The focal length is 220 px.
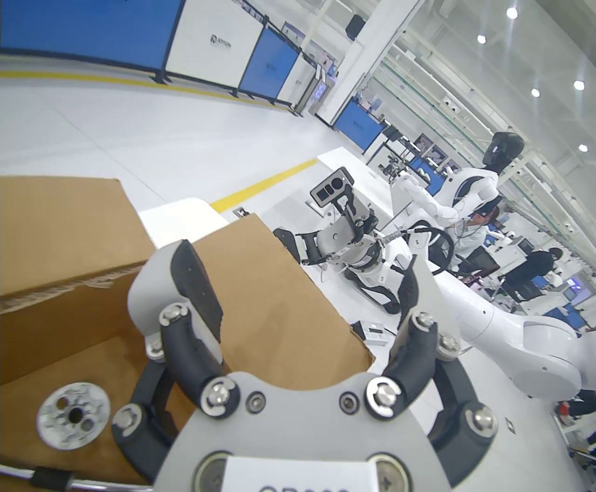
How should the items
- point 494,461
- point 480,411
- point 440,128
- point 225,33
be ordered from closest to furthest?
point 480,411
point 494,461
point 225,33
point 440,128

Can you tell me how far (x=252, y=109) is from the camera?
335.4cm

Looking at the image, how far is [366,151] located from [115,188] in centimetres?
580.9

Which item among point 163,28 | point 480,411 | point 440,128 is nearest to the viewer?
point 480,411

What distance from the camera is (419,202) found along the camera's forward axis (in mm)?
1369

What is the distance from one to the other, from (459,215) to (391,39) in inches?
183.77

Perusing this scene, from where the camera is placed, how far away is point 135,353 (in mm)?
277

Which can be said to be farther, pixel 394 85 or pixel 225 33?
pixel 394 85

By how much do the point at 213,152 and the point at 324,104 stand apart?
12.557 ft

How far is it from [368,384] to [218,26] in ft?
10.793

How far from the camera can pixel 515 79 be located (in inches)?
166.21

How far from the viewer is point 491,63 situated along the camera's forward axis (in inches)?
169.83

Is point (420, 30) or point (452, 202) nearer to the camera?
point (452, 202)

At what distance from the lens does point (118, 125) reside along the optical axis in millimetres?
1437

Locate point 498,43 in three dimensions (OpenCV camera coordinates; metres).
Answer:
(3.922, -4.072, 3.882)

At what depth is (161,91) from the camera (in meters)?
2.074

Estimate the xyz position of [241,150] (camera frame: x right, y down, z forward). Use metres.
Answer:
(-0.635, -0.990, 2.283)

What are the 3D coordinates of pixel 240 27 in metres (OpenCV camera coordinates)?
(-0.714, -2.488, 2.379)

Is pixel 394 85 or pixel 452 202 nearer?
pixel 452 202

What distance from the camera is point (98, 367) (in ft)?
0.810

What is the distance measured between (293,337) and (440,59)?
692.2 cm

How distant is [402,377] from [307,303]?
0.598 ft

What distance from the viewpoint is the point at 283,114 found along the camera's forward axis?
4.337 m
